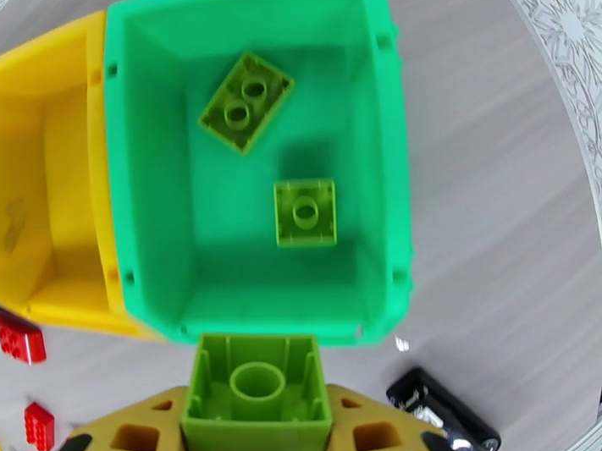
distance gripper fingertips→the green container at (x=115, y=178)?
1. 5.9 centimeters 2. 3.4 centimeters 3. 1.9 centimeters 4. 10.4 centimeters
4.
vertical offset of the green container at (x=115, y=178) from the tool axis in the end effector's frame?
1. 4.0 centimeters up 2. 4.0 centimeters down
1.
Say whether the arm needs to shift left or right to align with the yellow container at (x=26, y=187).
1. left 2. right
1.
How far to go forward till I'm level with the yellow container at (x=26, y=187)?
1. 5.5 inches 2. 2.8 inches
1.
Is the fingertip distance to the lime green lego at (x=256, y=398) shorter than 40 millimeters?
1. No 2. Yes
2.
